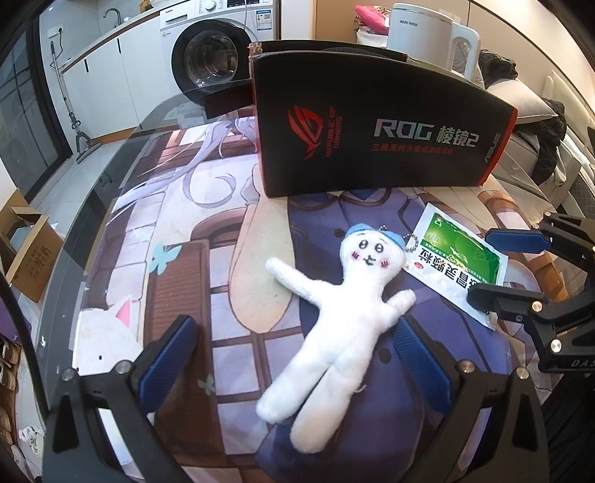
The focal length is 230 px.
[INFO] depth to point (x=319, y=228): 156 mm
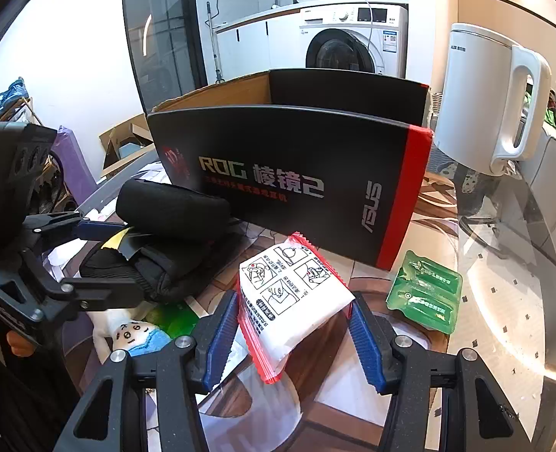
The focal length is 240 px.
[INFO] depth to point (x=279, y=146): 135 mm
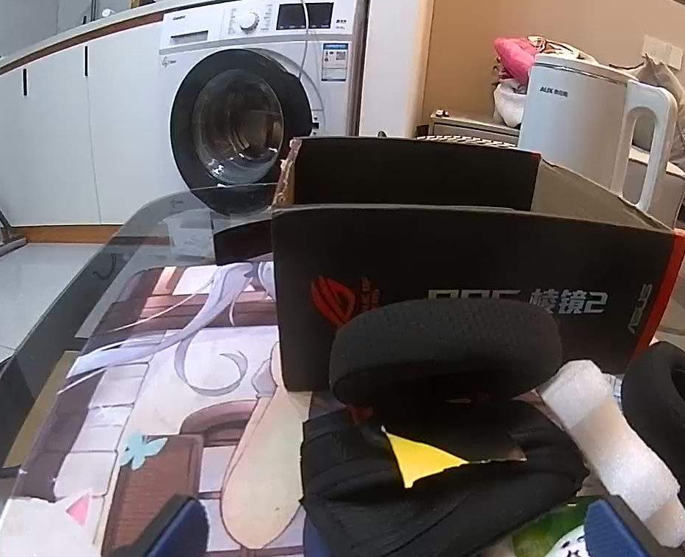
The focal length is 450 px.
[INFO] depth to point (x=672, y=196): 833 mm
